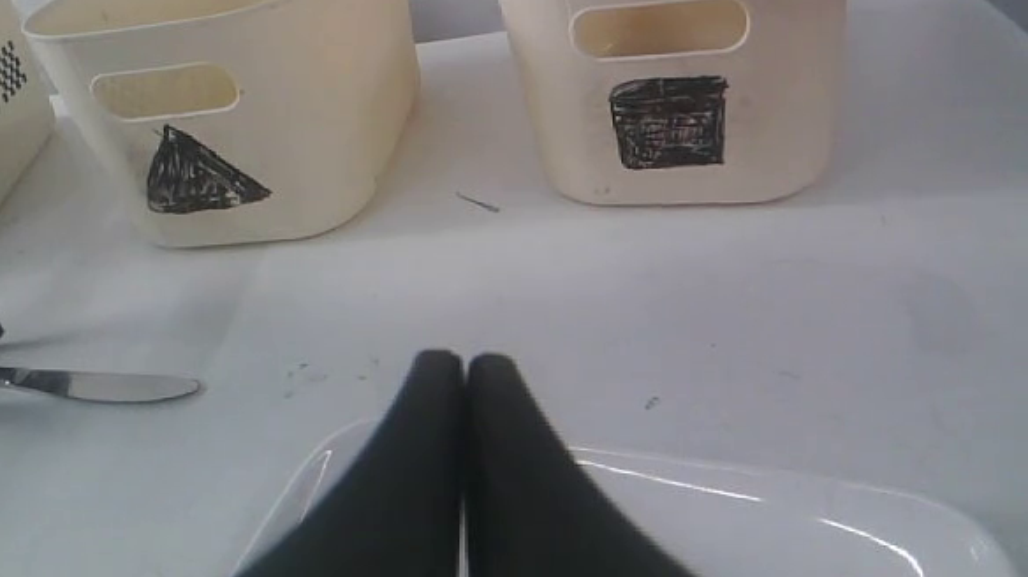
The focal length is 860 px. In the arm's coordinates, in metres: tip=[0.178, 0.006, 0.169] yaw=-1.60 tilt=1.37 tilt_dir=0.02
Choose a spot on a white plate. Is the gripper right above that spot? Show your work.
White plate: at (888, 540)
Spot straight below the gripper: below the picture
Offset right in the picture: about 0.108 m
Offset up in the picture: about 0.108 m
Picture right, in the arm's axes = (cos(yaw), sin(yaw)) = (cos(-1.60), sin(-1.60)) = (-0.029, -1.000)
Picture up, in the arm's axes = (-sin(yaw), cos(yaw)) = (1.000, -0.029)
Move = offset right * picture right + offset up * picture up = 0.108 * (-0.029, -1.000) + 0.108 * (1.000, -0.029) = (0.105, -0.111) m
New position = tip + move = (0.178, 0.006) + (0.105, -0.111) = (0.283, -0.105) m
Distance to move = sqrt(0.105^2 + (-0.111)^2) = 0.153 m
Lined up (within 0.02 m)? 0.153 >= 0.02, so no
